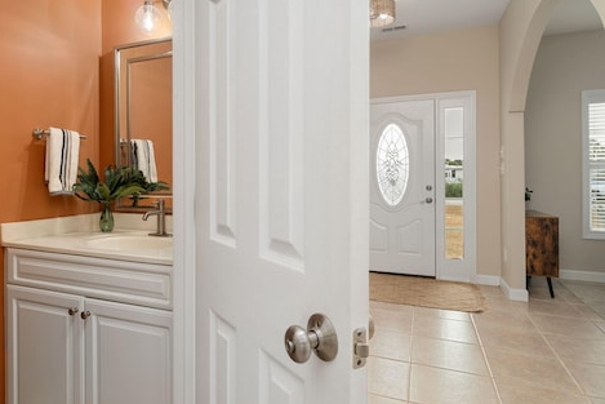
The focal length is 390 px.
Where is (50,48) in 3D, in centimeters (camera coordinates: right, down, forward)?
(-132, -81, 186)

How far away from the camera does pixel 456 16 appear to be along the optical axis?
4.02 metres

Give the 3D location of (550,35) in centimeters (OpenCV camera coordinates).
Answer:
(284, -194, 465)

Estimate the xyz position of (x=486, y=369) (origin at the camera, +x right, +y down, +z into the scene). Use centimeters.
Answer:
(113, 103, 259)

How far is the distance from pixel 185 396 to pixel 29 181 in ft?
4.42

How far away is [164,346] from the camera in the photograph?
1.38 meters

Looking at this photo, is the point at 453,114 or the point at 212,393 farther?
the point at 453,114

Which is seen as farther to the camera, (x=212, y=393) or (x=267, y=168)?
(x=212, y=393)

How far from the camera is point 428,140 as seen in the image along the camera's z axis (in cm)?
464

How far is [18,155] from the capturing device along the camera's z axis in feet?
5.75

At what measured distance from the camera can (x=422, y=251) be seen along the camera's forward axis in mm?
4762

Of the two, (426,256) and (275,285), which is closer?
(275,285)

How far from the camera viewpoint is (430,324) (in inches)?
131

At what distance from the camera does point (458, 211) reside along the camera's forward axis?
4633 millimetres

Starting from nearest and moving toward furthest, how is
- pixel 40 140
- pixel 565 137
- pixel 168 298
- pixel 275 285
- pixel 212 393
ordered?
1. pixel 275 285
2. pixel 212 393
3. pixel 168 298
4. pixel 40 140
5. pixel 565 137

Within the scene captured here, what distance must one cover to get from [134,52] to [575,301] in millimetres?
4414

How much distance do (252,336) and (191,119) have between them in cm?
71

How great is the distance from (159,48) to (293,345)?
1941 millimetres

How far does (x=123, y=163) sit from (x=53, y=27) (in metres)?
0.79

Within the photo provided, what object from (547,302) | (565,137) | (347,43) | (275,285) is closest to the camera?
(347,43)

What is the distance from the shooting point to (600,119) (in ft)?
15.0

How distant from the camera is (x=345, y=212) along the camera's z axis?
57 centimetres

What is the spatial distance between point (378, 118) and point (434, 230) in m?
1.49
